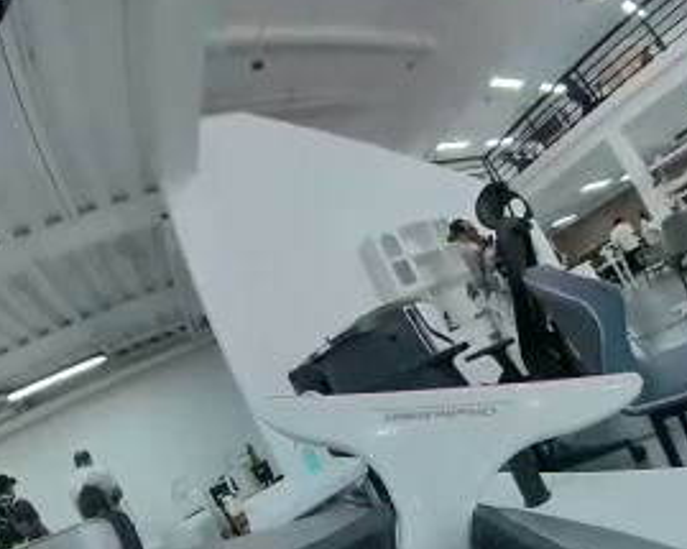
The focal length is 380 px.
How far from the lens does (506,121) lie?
5912 millimetres

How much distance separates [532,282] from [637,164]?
483.7cm

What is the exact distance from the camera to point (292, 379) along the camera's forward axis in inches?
84.36

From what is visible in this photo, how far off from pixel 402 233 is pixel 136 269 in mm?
2440

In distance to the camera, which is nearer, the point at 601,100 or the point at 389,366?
the point at 389,366

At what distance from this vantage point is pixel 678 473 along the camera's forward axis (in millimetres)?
307

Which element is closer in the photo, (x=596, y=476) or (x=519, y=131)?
(x=596, y=476)

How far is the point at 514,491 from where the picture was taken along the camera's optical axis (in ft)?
1.730

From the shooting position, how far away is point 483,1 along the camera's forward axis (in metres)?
4.950

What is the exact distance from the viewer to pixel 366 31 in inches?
211.50

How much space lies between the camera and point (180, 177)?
237.9cm

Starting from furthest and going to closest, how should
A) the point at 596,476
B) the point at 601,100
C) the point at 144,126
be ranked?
the point at 601,100
the point at 144,126
the point at 596,476

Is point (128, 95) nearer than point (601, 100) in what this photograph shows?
Yes

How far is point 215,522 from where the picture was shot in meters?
4.088

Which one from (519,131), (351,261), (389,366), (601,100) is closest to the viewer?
(389,366)

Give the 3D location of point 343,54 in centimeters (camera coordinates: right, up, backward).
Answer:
(-10.8, 329.8, -555.9)

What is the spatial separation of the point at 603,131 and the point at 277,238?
440.9cm

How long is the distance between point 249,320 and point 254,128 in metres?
2.140

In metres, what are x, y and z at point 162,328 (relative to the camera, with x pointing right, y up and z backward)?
(-2.150, -0.590, -4.501)

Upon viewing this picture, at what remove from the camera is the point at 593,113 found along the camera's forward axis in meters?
4.368

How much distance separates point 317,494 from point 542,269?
3.492 feet

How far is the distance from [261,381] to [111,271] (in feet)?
6.990

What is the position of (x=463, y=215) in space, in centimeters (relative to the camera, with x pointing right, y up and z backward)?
(123.2, 63.6, -388.8)
